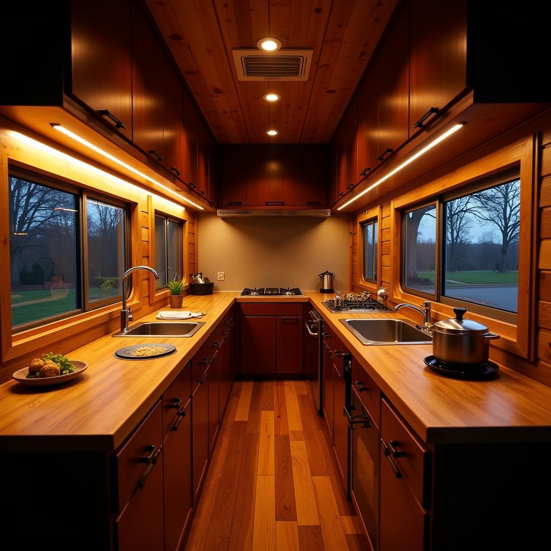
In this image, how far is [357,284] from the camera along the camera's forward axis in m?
4.27

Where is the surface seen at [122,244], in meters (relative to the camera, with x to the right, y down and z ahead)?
(-1.11, -0.22, 2.68)

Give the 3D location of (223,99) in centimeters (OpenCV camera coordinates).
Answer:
(-42, -143, 299)

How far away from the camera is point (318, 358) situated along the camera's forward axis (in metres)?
3.18

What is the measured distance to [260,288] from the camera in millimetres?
4582

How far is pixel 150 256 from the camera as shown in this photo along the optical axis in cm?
290

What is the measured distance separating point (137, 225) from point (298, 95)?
63.4 inches

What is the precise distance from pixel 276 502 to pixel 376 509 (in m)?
0.80

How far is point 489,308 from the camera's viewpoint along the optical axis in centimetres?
181

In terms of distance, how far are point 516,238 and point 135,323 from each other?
225 cm

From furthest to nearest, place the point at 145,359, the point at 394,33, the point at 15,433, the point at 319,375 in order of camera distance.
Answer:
1. the point at 319,375
2. the point at 394,33
3. the point at 145,359
4. the point at 15,433

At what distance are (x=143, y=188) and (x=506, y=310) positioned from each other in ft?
8.12

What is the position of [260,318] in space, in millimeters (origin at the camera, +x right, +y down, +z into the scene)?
(-166, 463, 4000)

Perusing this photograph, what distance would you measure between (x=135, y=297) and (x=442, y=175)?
2163 mm

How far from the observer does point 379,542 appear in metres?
1.44

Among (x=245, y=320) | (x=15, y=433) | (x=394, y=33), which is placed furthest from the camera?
(x=245, y=320)

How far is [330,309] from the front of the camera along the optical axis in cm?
292

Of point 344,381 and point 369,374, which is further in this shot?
point 344,381

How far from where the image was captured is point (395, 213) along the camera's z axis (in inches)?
118

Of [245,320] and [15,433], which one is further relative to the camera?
[245,320]

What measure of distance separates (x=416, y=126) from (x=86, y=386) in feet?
5.36

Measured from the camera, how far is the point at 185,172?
112 inches

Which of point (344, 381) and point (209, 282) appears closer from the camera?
point (344, 381)
